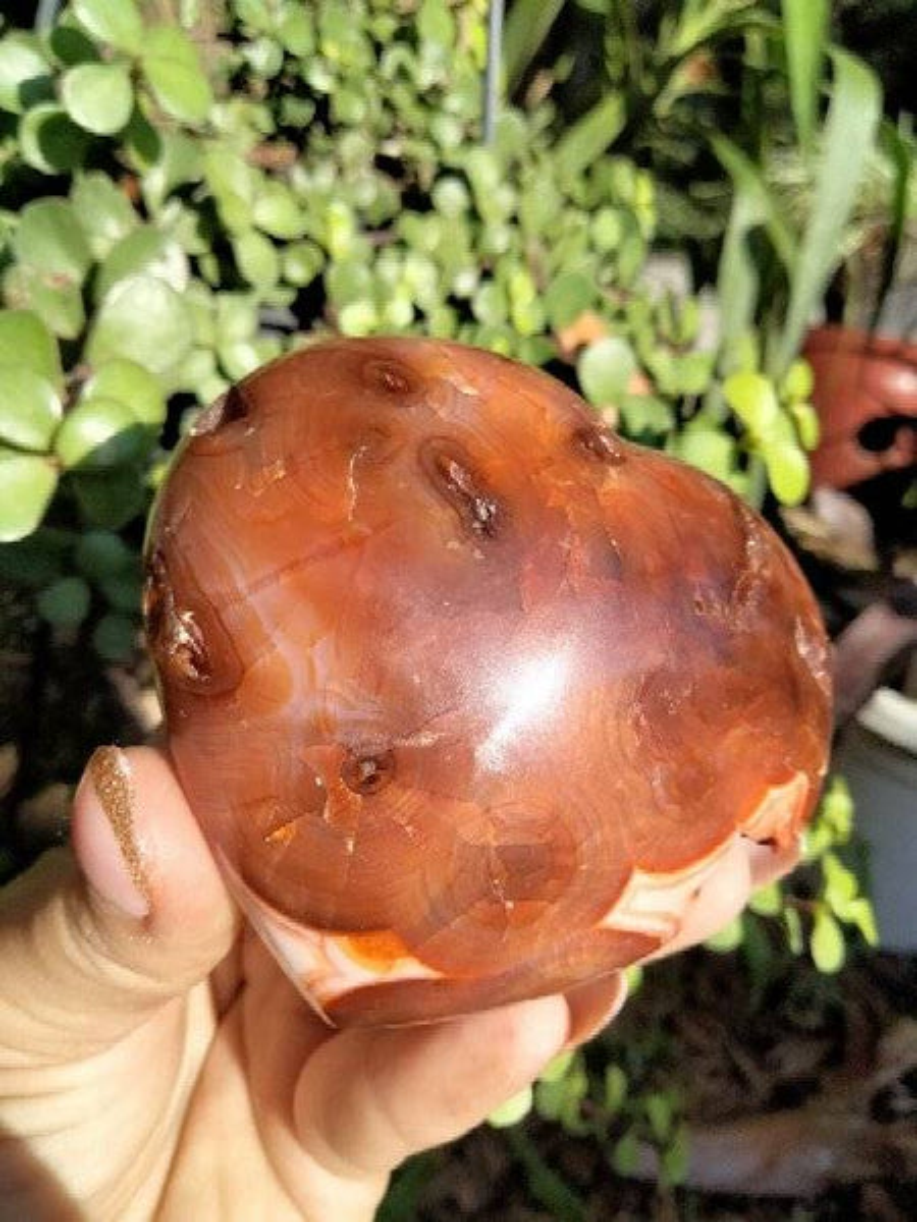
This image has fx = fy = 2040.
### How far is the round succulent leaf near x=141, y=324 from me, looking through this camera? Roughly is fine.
The depth is 16 in.

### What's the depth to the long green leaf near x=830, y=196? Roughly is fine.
Roughly 22 in.

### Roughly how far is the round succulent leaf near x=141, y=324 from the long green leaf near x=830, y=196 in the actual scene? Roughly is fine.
9 in or so.

